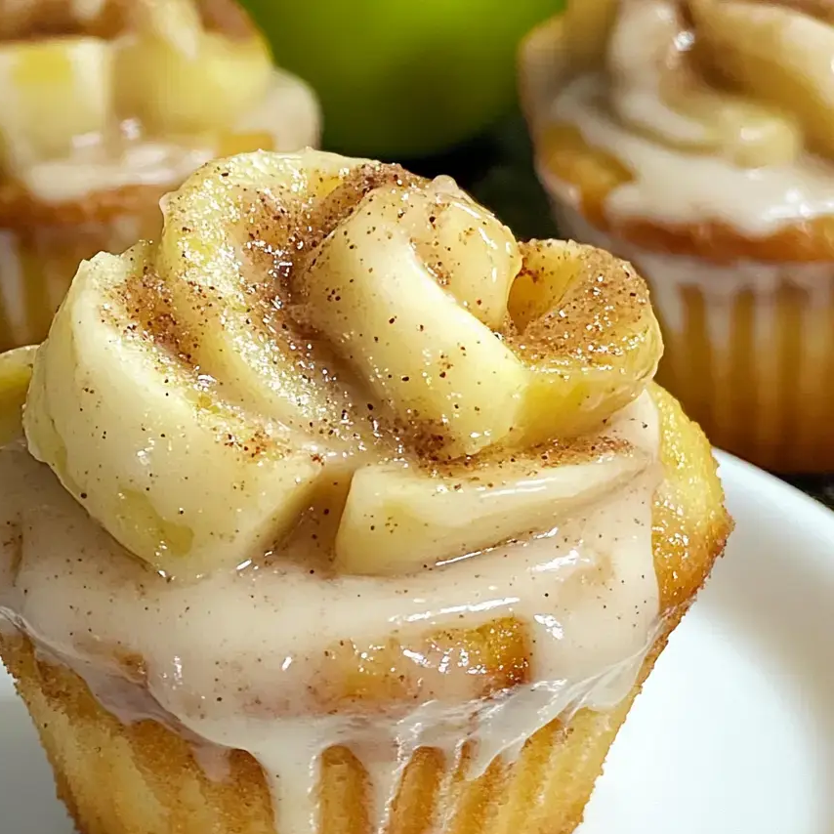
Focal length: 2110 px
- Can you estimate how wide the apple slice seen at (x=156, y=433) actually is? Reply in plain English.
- A gripper closing on the apple slice seen at (x=156, y=433) needs an opening of about 1.6 centimetres.
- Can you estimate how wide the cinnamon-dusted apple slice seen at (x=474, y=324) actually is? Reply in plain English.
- A gripper closing on the cinnamon-dusted apple slice seen at (x=474, y=324) needs an opening of about 2.3 centimetres.
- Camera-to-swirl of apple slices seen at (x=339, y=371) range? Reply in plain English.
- The range from the camera to the swirl of apple slices seen at (x=339, y=371) is 20.7 centimetres.
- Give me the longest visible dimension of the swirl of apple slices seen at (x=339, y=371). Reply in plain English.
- Lengthwise, the swirl of apple slices seen at (x=339, y=371) comes in at around 6.1 centimetres.
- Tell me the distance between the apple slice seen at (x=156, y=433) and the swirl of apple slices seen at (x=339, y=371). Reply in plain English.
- Measured point to point, the apple slice seen at (x=156, y=433) and the swirl of apple slices seen at (x=339, y=371) are 2.2 centimetres apart.
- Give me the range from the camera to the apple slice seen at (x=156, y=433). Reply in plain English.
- The camera depth at the apple slice seen at (x=156, y=433) is 19.4 centimetres.
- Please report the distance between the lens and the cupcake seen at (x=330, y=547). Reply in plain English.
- In this image, the depth of the cupcake seen at (x=330, y=547) is roughly 20.0 centimetres.
